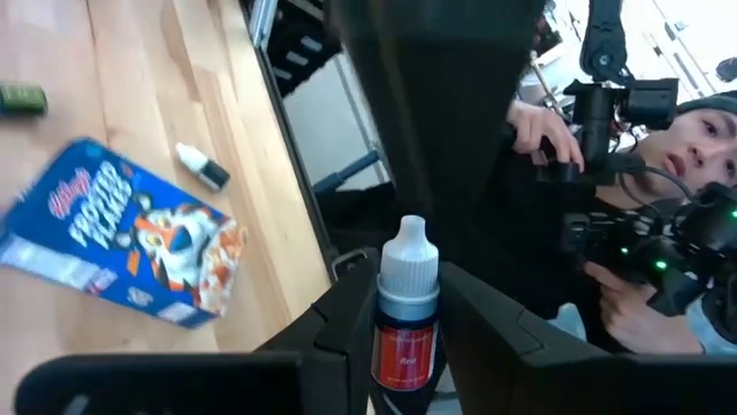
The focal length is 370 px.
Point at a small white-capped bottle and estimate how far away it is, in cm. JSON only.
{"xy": [205, 168], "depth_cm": 31.4}
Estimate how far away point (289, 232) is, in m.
0.380
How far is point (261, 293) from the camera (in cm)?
32.3
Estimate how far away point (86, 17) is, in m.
0.304
